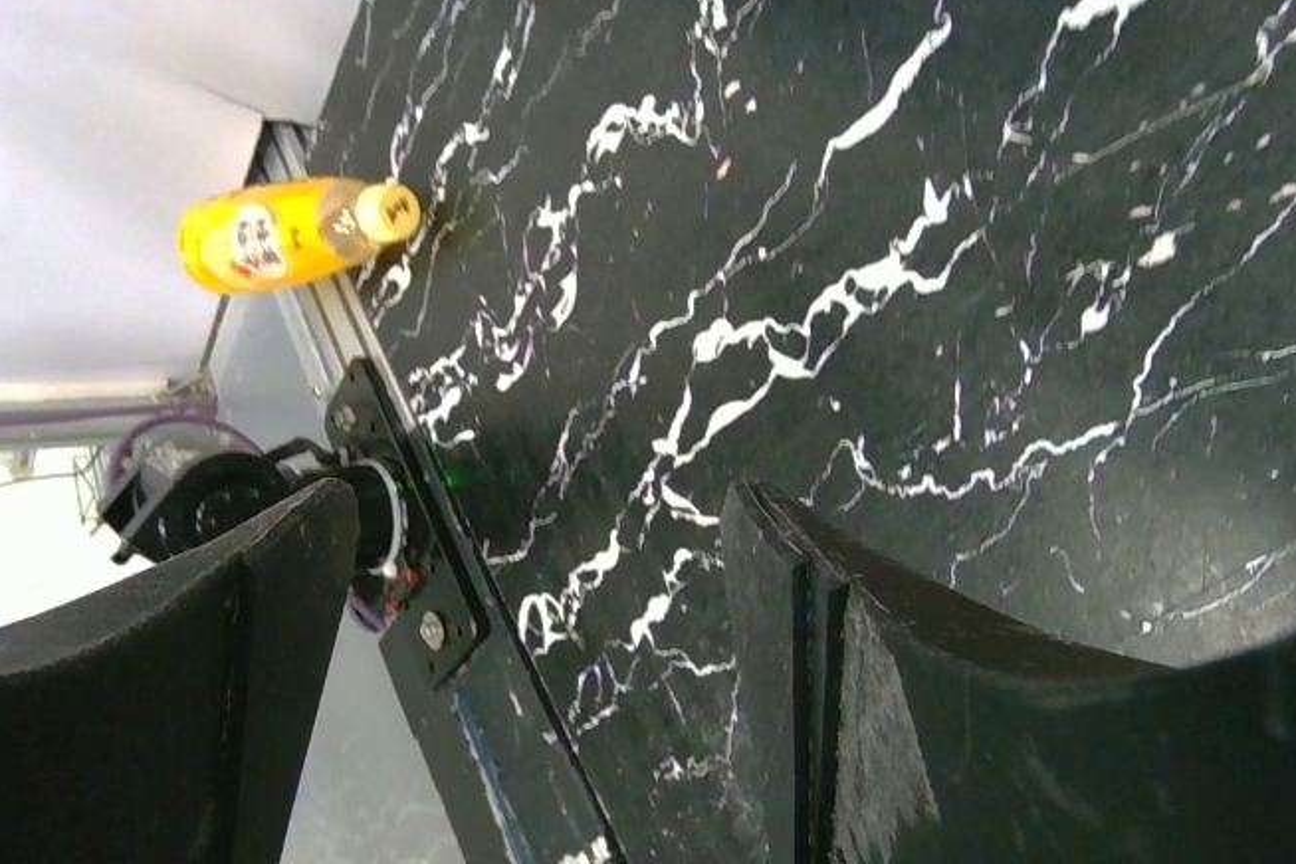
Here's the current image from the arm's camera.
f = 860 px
Is the claim 'the yellow cap @ (387, 205) is not on the left side of the photo' correct?
A. no
B. yes
A
Pulling the yellow bottle @ (276, 234) to centre it in the picture: is the leading edge its left or right side?
A. left
B. right
B
